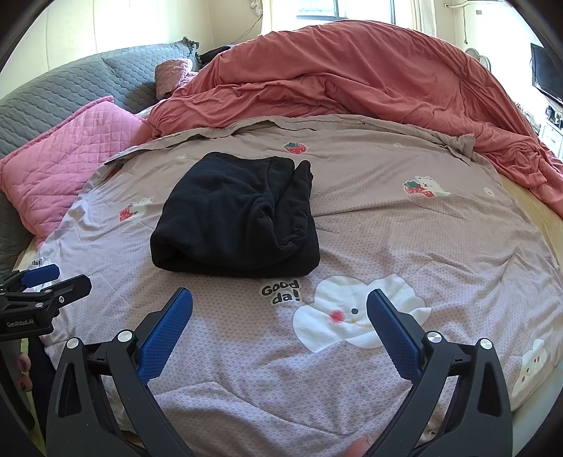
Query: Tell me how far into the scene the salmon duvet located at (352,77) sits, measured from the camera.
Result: 0.528 m
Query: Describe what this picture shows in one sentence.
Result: A folded black garment lies on a bed with a flower-print sheet, with a bunched-up coral cover and a pink pillow behind it and black gripper parts in the foreground.
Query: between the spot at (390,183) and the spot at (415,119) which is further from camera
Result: The spot at (415,119)
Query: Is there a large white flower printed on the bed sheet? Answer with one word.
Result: Yes
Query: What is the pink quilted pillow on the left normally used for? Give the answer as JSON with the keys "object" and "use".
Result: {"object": "pink quilted pillow", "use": "resting the head on while lying in bed"}
